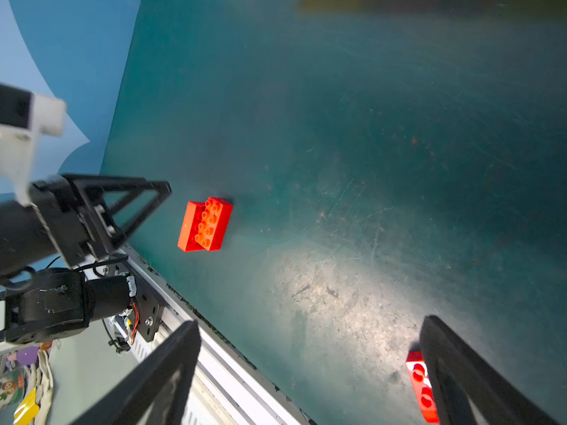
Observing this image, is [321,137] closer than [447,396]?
No

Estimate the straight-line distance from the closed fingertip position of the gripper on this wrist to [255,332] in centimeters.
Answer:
23.1

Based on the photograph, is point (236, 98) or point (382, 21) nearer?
point (382, 21)

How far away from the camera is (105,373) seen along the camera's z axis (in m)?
0.501

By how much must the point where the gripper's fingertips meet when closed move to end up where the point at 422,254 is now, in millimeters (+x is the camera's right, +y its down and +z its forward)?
(118, -11, 108)

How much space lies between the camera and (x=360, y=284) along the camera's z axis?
234mm

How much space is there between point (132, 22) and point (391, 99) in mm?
641

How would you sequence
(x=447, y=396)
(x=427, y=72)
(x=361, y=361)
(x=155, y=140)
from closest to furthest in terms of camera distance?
(x=447, y=396) < (x=427, y=72) < (x=361, y=361) < (x=155, y=140)

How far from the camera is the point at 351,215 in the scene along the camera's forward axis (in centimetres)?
24.3

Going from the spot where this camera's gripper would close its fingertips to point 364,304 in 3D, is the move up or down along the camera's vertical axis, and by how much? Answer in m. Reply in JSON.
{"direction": "down", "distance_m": 0.038}

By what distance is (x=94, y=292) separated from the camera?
40.0 centimetres

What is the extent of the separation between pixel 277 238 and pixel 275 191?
0.055 metres

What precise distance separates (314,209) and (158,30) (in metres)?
0.503

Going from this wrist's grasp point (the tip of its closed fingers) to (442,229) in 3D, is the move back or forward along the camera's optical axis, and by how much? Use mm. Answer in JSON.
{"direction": "forward", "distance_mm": 100}

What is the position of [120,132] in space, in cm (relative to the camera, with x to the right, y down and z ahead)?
(-36.1, -16.8, 55.1)

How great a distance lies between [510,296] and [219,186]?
1.105ft

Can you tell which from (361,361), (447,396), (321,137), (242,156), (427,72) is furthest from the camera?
(242,156)

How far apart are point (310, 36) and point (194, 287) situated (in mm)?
362

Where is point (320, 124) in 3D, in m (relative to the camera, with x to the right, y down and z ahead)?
(0.044, -0.095, 0.269)

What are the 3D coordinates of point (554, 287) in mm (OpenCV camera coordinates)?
(192, 50, 158)

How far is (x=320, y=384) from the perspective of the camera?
0.831ft

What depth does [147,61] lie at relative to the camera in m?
0.506

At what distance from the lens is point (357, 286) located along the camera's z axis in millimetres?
237

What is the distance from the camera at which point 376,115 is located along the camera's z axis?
23.2 cm

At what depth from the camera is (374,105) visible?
0.770ft

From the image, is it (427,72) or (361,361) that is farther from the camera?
(361,361)

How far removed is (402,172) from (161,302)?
1.297 ft
